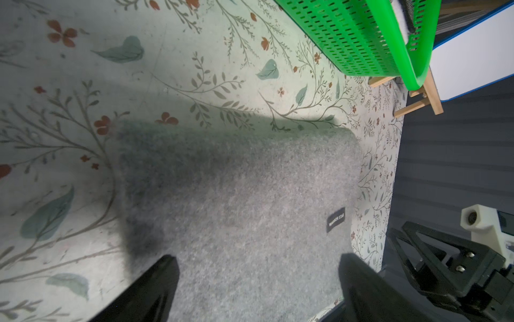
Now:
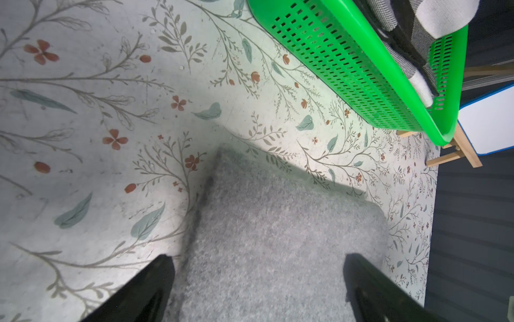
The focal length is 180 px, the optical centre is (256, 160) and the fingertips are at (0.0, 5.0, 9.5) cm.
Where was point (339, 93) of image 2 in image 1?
[308, 32]
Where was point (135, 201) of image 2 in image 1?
[16, 190]
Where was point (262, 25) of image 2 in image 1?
out of view
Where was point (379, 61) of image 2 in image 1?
out of view
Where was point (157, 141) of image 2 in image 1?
[35, 96]
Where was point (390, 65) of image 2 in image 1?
out of view
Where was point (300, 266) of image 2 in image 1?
[274, 226]
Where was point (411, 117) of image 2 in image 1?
[387, 57]
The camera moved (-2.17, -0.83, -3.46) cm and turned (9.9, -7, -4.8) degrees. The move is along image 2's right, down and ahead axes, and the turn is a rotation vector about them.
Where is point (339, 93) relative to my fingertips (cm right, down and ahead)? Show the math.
Same point in image 1: (308, 32)
Lens distortion: small, but non-square pixels can throw off triangulation
Depth ≈ 25.7 cm
Right of the camera ≈ 11.8 cm
Down from the camera ≈ -8.8 cm
From the fingertips = (right, down, depth) - fingertips = (11.8, -8.8, 25.7) - (0.0, 5.0, 9.5) = (11.8, -13.8, 16.2) cm
Between the fingers? no
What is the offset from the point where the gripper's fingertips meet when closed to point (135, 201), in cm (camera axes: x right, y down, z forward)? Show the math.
Same point in image 1: (16, 190)
Lens distortion: small
Without the rotation = (16, 190) rotated by (-9.9, 7, 4.8) degrees = (60, 199)
Disparity in x = 60 - 135 = -75 px
Pixels from centre = 60 - 256 = -196 px
Depth = (focal length · move right - pixels from centre · move ahead) / disparity = (180 · (-2.17) - (-196) · (-3.46)) / (-75) = (-390.6 - 678.16) / (-75) = -1068.76 / (-75) = 14.3 cm
Right of the camera ≈ -9.6 cm
Down from the camera ≈ 3.1 cm
From the fingertips = (right, down, depth) - fingertips = (-9.6, 3.1, 14.3) - (0.0, 5.0, 9.5) = (-9.6, -1.9, 4.8) cm
Between the fingers? no
